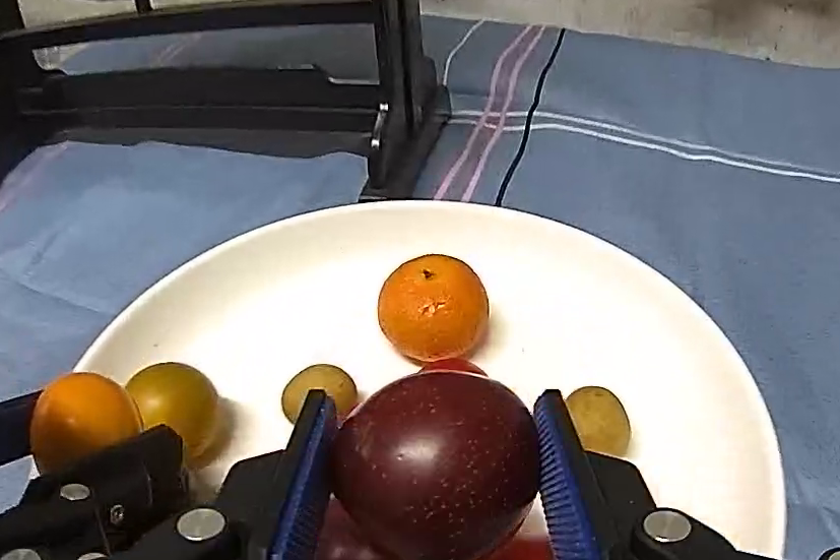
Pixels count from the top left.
check: width of the red fruit at column 435, row 468 < 2.5 centimetres? Answer yes or no.
no
Estimate how far from the lens the white plate at column 282, row 297 is. In cm, please.
About 27.2 centimetres from the camera.
Estimate how far from the lens the red fruit at column 435, row 468 is. In cm, please.
10.2 centimetres.
